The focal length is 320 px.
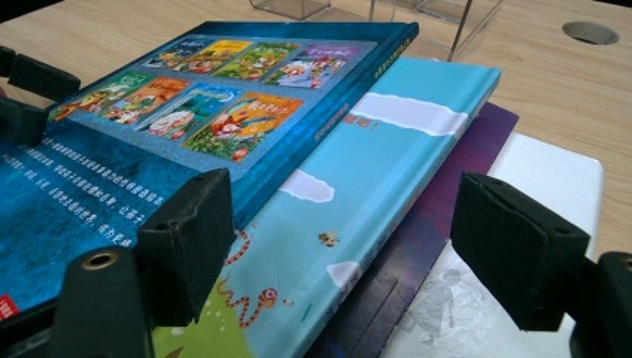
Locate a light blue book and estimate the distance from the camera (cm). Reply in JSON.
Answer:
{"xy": [351, 202], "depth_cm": 12.1}

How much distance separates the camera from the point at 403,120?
0.15m

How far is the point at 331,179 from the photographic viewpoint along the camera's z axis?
0.433ft

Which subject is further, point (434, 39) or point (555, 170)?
point (434, 39)

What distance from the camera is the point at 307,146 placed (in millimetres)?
146

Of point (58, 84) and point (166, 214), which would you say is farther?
point (58, 84)

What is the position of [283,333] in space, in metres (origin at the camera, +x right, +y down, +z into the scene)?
(-0.009, 0.044, 0.092)

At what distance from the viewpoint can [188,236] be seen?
6.8 cm

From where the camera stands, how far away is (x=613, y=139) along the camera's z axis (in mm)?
230

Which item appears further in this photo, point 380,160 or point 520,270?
point 380,160

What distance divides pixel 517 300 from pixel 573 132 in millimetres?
227

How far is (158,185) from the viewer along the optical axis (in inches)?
5.52

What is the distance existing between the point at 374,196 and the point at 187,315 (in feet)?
0.25

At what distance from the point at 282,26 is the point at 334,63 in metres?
0.09

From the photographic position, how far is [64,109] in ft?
0.73

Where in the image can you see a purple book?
(447, 217)

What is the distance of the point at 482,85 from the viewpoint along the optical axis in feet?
0.52

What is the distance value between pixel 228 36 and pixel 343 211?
207mm

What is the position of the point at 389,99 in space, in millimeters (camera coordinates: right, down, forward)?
(38, -41, 164)
